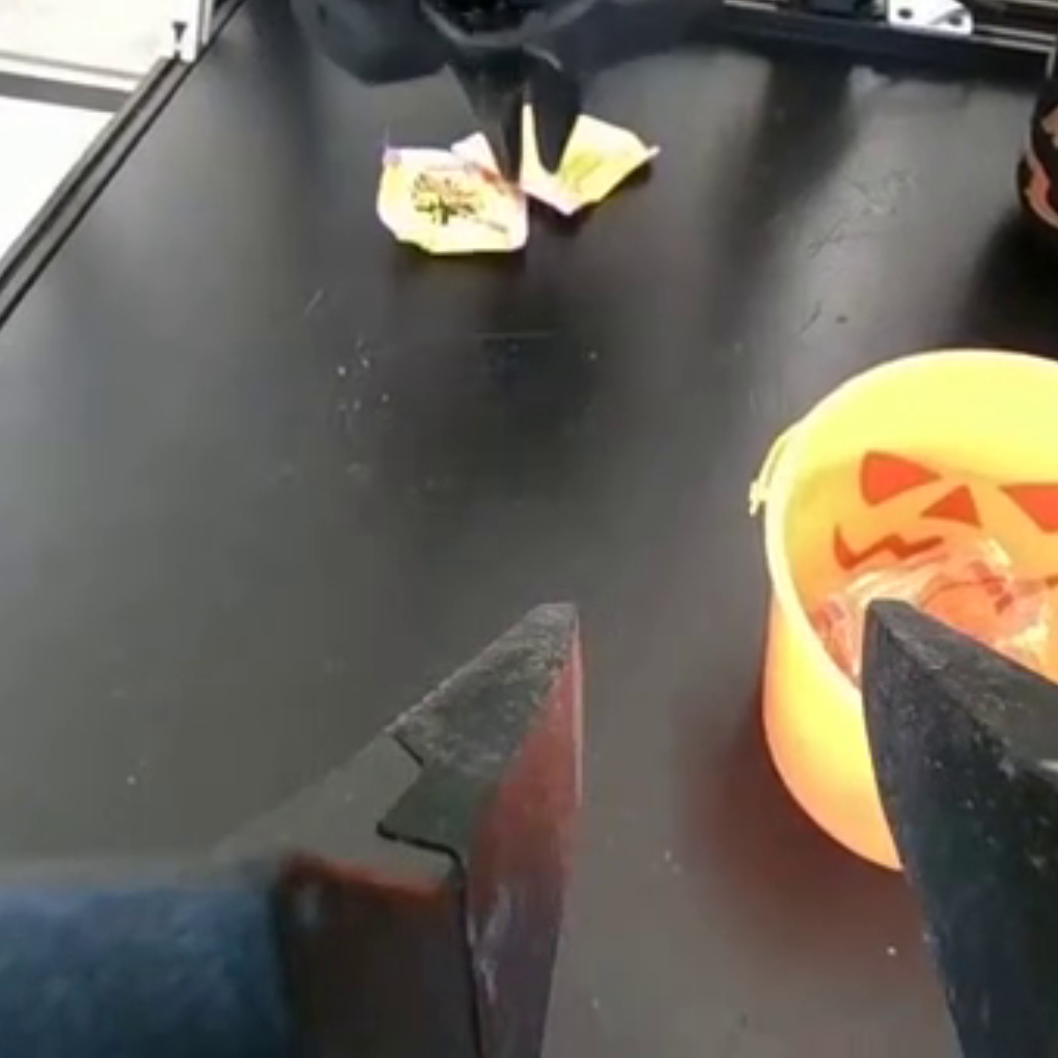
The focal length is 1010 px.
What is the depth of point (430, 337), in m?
0.457
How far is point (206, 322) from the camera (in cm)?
45.4
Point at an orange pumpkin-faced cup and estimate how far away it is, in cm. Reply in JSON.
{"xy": [978, 452], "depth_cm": 33.4}
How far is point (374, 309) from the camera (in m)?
0.464
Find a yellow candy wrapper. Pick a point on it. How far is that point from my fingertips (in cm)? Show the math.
Where the fingertips would meet: at (719, 665), depth ≈ 10.9 cm
Yellow candy wrapper: at (452, 206), depth ≈ 49.8 cm
Forward = object depth − fingertip depth = 49.8 − 10.9 = 38.9 cm
Right of the fingertips ≈ -9.3 cm
Down from the fingertips ≈ -15.9 cm
Straight-line distance = √(forward² + right² + down²) = √(38.9² + (-9.3)² + (-15.9)²) = 43.0 cm
